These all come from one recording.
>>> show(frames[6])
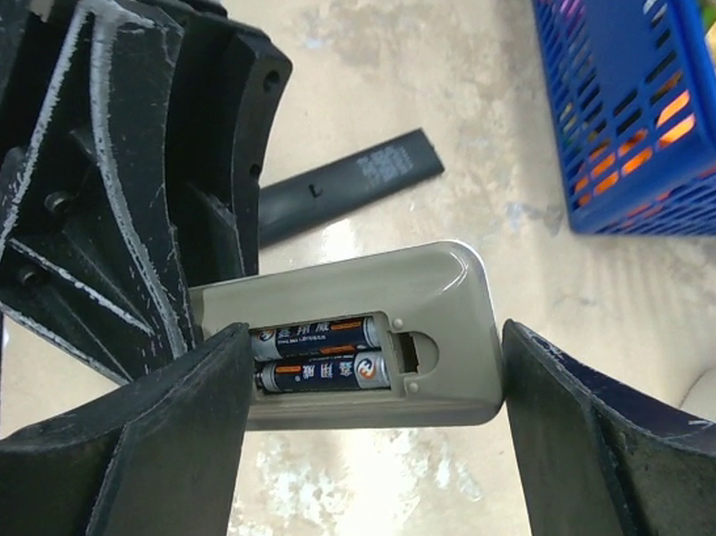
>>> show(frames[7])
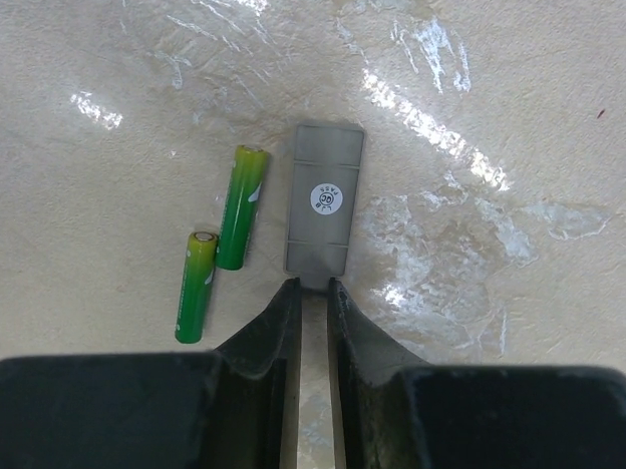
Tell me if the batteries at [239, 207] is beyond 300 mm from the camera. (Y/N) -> N.
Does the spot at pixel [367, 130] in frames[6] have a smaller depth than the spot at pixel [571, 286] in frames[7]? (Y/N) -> N.
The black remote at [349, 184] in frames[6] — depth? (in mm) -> 434 mm.
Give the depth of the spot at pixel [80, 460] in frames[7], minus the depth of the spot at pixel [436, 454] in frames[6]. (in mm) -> -364 mm.
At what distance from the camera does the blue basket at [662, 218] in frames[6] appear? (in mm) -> 411 mm.
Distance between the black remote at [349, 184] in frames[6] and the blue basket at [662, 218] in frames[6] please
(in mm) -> 261 mm.
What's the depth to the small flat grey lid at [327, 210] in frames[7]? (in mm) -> 138 mm.
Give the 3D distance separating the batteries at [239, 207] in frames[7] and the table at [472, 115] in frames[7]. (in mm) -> 83 mm.
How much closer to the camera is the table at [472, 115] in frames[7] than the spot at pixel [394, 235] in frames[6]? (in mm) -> 313 mm.
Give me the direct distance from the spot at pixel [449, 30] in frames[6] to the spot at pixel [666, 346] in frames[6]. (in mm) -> 367 mm.
